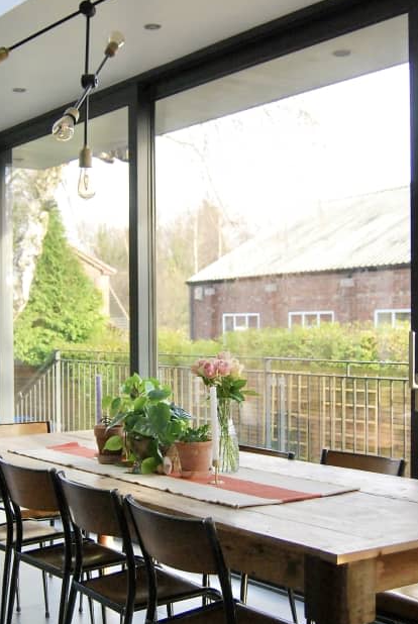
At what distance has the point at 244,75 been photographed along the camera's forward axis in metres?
4.97

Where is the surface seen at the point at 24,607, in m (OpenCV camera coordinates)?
(-0.86, 1.37, 4.22)

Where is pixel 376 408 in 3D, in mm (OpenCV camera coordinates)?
(750, 435, 4177)

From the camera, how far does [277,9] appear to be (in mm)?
4453

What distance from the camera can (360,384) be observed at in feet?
13.9

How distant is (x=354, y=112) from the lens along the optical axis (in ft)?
14.3

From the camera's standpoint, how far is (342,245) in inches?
173

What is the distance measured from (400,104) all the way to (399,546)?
2380 mm

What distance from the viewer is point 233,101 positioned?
199 inches

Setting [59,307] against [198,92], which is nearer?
[198,92]

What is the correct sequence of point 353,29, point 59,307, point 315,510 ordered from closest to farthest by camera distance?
point 315,510 < point 353,29 < point 59,307

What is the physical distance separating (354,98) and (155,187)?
5.22ft

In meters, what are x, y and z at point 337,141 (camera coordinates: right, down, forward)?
(0.61, -0.80, 4.44)

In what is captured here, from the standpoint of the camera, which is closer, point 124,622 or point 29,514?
point 124,622

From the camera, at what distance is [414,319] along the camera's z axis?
394 centimetres

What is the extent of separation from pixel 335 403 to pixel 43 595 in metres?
1.66

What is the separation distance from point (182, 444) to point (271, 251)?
176 centimetres

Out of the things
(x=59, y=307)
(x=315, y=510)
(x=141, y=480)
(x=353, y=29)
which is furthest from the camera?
(x=59, y=307)

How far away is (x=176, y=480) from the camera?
3.23 m

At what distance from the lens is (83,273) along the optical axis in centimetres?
629

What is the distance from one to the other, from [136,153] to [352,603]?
12.5 ft

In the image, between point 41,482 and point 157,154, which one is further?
point 157,154

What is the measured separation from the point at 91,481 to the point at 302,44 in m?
2.44
